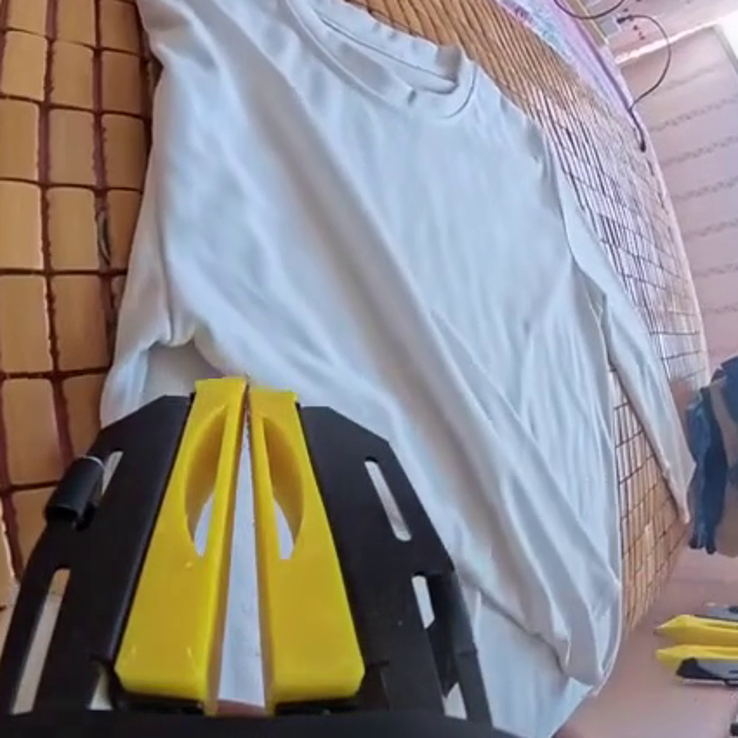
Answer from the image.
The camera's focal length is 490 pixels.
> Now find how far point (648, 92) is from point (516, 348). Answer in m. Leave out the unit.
1.80
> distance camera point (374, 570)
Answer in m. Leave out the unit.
0.08
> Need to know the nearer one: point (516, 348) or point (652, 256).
point (516, 348)
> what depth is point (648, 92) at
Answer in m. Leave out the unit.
1.54
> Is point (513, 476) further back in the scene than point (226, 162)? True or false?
True
